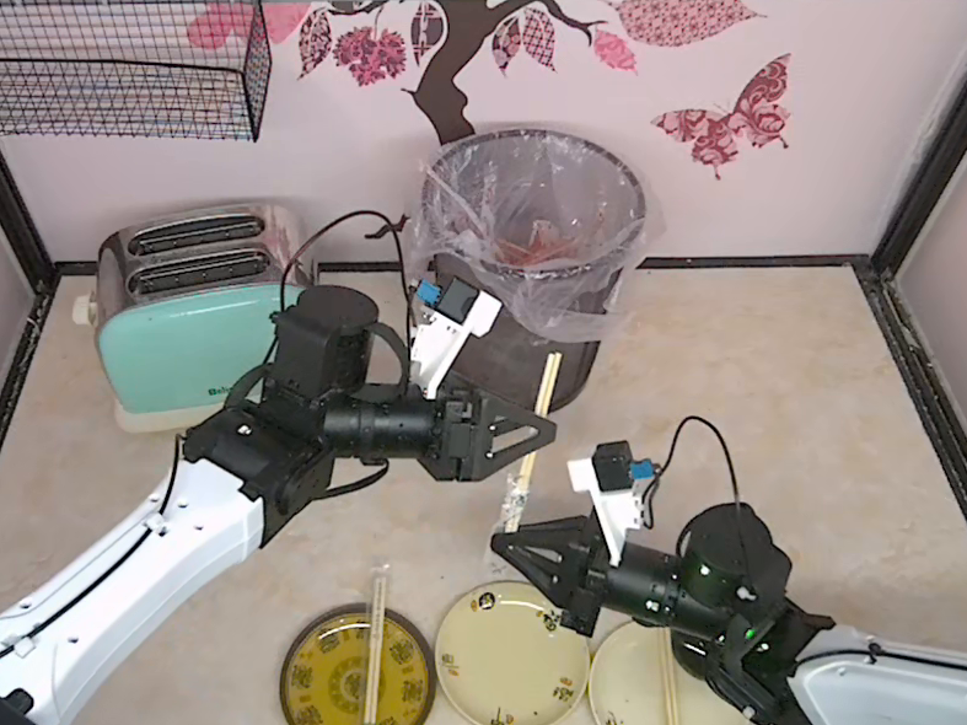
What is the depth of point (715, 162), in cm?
118.0
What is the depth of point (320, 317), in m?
0.592
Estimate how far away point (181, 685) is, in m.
0.874
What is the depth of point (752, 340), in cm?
116.2
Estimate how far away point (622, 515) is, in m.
0.700
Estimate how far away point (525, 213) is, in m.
1.068
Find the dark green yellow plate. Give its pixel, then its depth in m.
(326, 665), 0.883 m
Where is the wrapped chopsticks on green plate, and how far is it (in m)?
(377, 628), 0.883 m
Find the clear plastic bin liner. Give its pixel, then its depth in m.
(552, 221), 1.070 m
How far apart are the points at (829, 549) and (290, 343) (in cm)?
68.3
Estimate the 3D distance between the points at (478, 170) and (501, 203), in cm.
5.9
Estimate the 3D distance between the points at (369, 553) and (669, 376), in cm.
44.2
